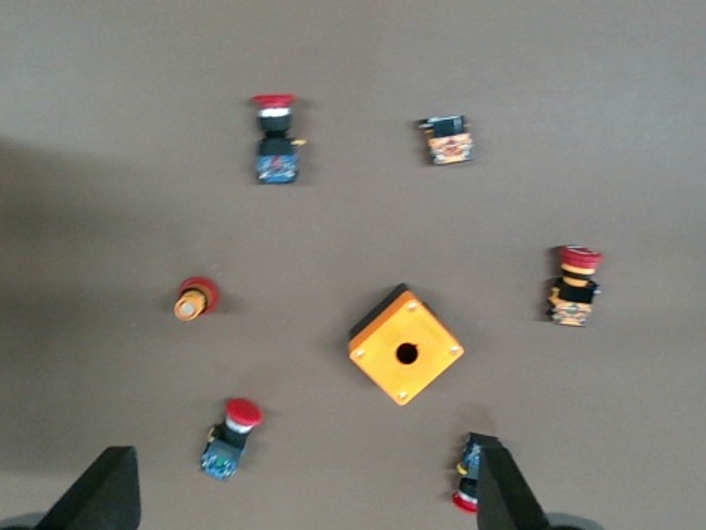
Depth reading at the spot at pixel <94, 400>? 58.9 cm
How far is the spot at pixel <624, 238> to the spot at pixel <587, 291>? 7.1 cm
In this photo, does the spot at pixel <624, 238> lie less than 30 cm from the point the shot was taken from? Reply YES or NO. NO
How much distance separates the camera from the spot at pixel <382, 414>? 60.4 cm
